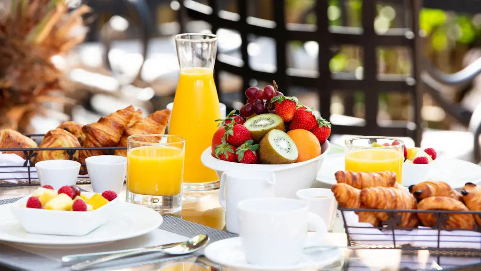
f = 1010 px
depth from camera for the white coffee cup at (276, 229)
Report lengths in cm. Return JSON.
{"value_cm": 110.7}

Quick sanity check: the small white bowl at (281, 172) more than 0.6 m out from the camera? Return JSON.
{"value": true}

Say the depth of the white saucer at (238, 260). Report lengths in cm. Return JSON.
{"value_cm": 113.6}

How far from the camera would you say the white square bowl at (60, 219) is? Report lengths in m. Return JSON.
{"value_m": 1.205}

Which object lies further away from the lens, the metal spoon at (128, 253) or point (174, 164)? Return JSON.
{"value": "point (174, 164)"}

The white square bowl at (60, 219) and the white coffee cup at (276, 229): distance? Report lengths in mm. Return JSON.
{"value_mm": 272}

